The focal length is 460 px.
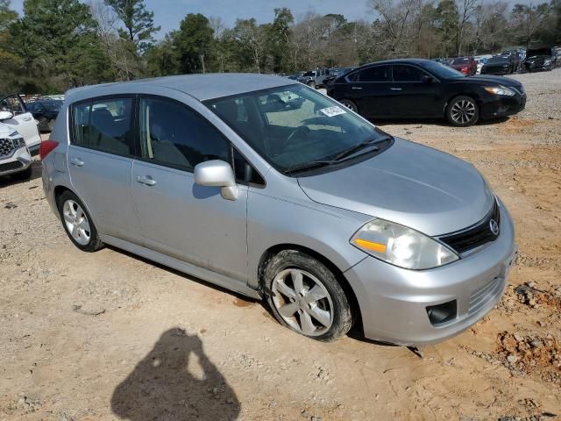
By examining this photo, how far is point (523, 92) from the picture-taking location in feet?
32.7

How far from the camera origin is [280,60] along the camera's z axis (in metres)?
70.9

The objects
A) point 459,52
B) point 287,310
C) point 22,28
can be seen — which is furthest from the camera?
point 459,52

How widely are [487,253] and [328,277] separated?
97 cm

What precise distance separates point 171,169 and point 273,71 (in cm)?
7175

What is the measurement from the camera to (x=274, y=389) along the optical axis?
2.81 meters

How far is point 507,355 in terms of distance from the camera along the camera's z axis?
2.90 meters

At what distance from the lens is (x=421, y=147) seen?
383 cm

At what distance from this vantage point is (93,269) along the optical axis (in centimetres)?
459

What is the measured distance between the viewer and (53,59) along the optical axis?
52750 millimetres

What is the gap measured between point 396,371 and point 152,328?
1.82m

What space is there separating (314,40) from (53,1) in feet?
120

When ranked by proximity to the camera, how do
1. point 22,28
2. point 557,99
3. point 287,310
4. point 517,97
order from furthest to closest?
point 22,28 → point 557,99 → point 517,97 → point 287,310

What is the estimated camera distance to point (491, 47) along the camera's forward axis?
75188mm

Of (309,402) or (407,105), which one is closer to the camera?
(309,402)

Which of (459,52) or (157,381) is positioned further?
(459,52)

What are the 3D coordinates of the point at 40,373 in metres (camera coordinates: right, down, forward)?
(-1.62, 1.10, 3.12)

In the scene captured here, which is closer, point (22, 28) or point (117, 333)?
point (117, 333)

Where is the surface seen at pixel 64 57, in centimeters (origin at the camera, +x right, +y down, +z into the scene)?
(-2486, -1760, 5309)

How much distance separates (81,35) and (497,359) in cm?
6290

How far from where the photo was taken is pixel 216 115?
3.34 m

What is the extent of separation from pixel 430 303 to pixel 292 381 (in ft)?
3.21

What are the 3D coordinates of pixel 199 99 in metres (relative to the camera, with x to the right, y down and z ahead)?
(-0.61, -0.83, 3.47)
